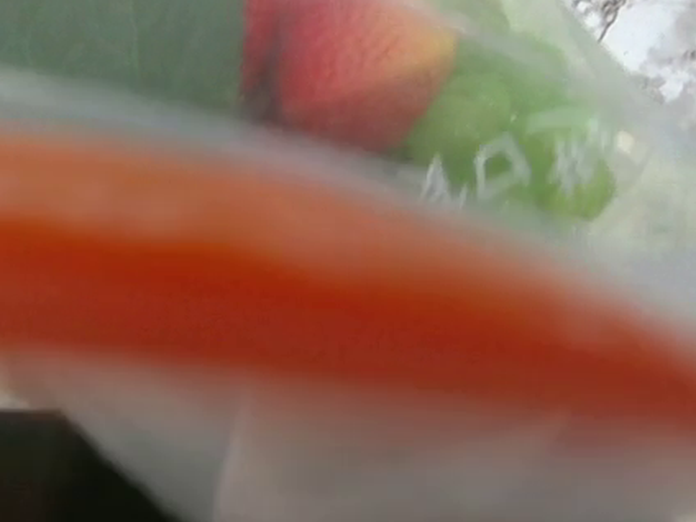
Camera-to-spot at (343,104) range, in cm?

13.0

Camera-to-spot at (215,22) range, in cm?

11.5

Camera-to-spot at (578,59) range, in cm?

27.8

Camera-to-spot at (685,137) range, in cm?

29.3

